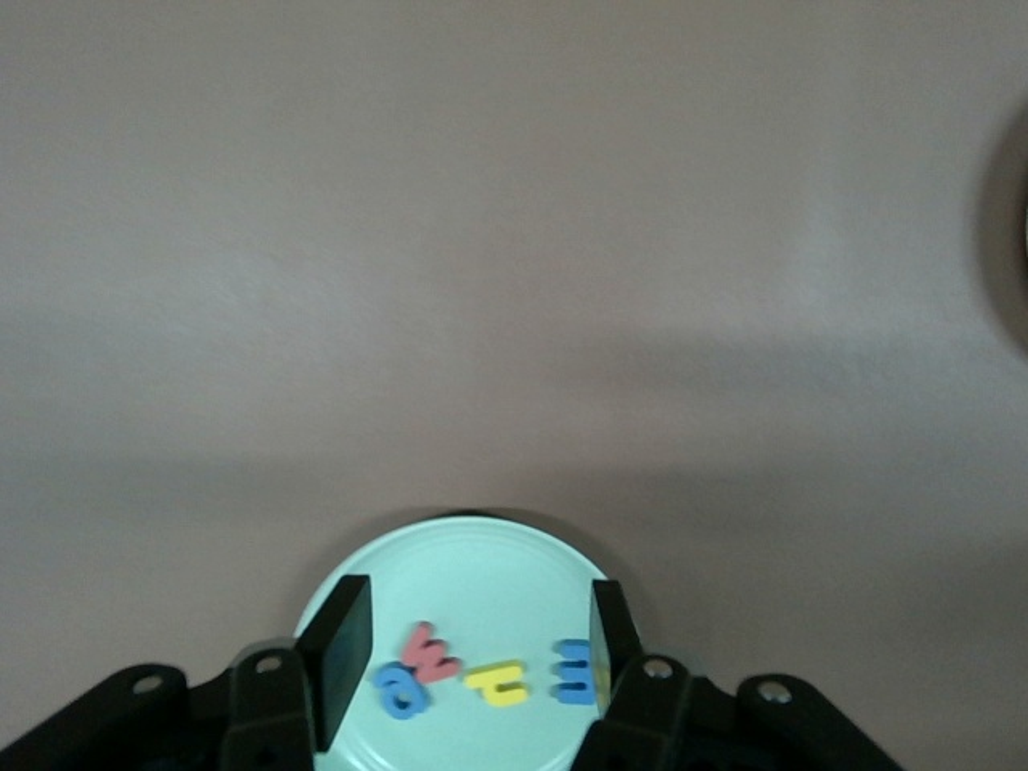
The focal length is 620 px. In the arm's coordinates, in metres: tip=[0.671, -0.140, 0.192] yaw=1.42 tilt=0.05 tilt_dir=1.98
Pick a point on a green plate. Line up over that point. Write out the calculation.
Green plate: pixel (501, 590)
Spot straight below the gripper: (488, 478)
Offset right in the image ≈ 0.006 m
Offset up in the image ≈ -0.066 m
Image right, in the arm's axes = (cos(yaw), sin(yaw)) = (cos(1.42), sin(1.42)) = (0.150, 0.989)
Image up, in the arm's axes = (-sin(yaw), cos(yaw)) = (-0.989, 0.150)
Move = offset right · image right + offset up · image up = 0.006 · (0.150, 0.989) + (-0.066) · (-0.989, 0.150) = (0.066, -0.004) m
New position = tip + move = (0.671, -0.140) + (0.066, -0.004) = (0.737, -0.144) m
Length of the move = √(0.066² + (-0.004)²) = 0.066 m
Lined up before the move (within 0.02 m)? 0.066 ≥ 0.02, so no
